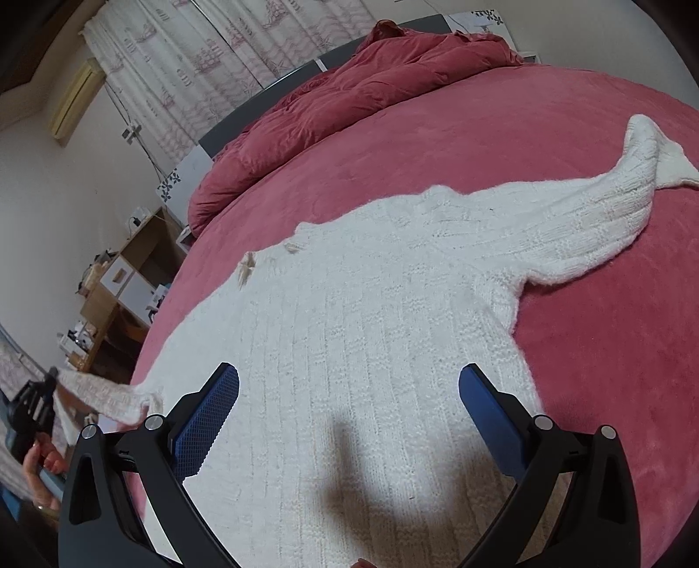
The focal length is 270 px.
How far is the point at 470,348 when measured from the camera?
0.145 m

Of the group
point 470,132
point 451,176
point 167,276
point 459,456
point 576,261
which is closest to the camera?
point 459,456

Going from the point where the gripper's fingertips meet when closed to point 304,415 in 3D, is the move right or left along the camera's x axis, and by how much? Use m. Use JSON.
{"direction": "left", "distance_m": 0.035}

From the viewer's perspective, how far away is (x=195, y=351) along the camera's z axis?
1.042ft

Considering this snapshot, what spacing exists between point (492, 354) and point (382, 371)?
0.073 m

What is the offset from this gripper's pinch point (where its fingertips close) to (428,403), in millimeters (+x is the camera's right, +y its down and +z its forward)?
(44, 29, 14)

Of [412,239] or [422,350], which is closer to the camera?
[422,350]

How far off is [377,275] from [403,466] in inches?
6.06

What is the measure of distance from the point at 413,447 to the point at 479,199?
217 mm

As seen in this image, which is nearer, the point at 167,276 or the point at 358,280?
the point at 358,280

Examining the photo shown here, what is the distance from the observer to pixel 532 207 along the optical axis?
0.606ft

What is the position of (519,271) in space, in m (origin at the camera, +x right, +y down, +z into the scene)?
(0.114, -0.013, 0.156)

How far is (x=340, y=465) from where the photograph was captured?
148 mm

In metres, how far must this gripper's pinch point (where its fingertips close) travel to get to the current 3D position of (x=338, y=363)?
0.070

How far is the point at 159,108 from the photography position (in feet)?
3.954

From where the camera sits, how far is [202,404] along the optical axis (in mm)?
77

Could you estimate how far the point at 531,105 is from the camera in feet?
1.135

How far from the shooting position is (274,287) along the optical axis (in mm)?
307

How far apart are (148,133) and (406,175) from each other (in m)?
2.132

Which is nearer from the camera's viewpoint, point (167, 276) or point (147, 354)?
point (147, 354)

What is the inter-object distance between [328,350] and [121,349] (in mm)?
1857

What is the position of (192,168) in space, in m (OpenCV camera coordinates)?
(-1.116, -0.868, 1.519)

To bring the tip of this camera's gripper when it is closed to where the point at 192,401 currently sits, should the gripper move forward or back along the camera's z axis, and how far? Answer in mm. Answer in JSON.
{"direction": "back", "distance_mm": 52}

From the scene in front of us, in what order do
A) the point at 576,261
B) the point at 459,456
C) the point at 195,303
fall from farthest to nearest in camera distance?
the point at 195,303, the point at 576,261, the point at 459,456

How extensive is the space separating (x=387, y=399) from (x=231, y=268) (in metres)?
0.404

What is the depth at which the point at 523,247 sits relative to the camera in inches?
6.55

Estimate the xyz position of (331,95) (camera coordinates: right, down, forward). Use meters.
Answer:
(-0.077, -0.810, 0.895)
